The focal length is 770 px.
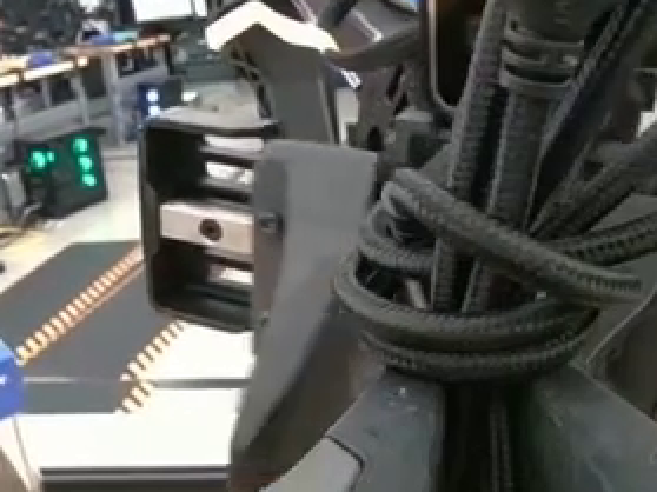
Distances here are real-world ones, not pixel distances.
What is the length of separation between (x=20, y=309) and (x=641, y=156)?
11.216 ft

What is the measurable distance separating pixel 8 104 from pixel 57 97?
52.9 cm

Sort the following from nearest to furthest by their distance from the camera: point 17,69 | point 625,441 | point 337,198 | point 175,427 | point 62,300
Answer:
1. point 625,441
2. point 337,198
3. point 175,427
4. point 62,300
5. point 17,69

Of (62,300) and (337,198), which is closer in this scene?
(337,198)

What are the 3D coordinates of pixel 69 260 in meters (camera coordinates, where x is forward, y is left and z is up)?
(3.807, 1.236, -0.070)

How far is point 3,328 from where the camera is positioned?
309.7cm

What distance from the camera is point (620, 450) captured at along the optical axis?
0.225 ft

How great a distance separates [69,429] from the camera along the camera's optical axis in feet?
2.331

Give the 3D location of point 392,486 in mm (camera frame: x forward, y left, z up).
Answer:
(65, -6, -21)

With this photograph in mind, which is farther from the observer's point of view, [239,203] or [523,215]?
[239,203]

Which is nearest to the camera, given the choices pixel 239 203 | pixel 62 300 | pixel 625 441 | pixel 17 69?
pixel 625 441

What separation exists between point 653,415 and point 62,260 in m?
3.912

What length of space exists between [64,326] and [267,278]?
303.8 cm

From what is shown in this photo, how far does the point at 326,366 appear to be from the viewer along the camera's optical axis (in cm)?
13.8

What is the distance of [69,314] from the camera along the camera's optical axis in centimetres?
315.5

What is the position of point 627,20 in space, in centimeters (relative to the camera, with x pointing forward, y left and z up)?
(8.6, -3.5, 2.6)

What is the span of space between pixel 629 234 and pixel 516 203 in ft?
0.047

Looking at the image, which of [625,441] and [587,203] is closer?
[625,441]

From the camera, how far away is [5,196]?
4.436 metres

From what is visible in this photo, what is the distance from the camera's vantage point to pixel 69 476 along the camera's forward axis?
62.2 cm

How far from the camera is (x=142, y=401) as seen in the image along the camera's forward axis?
7.871ft

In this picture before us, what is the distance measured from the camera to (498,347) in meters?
0.089
